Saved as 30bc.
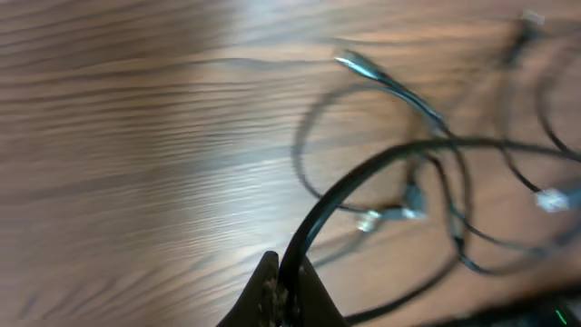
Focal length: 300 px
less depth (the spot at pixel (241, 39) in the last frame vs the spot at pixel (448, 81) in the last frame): the spot at pixel (241, 39) in the last frame
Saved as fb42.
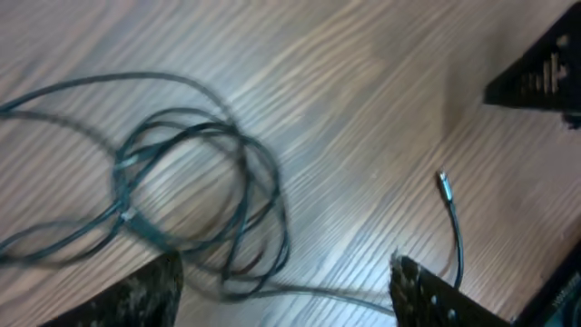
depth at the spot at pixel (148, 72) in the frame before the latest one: 17.9 cm
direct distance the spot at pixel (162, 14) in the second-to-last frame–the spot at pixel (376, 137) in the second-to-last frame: 17.2 cm
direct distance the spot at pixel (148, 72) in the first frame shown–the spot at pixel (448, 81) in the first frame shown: 21.7 cm
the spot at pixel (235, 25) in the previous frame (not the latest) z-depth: 17.8 cm
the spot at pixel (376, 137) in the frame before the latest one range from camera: 23.8 cm
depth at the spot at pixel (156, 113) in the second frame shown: 24.4 cm
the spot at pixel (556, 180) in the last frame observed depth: 32.4 cm
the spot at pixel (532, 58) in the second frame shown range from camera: 20.0 cm
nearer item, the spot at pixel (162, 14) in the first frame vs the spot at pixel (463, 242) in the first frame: the spot at pixel (162, 14) in the first frame
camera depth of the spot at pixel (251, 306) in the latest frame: 26.1 cm
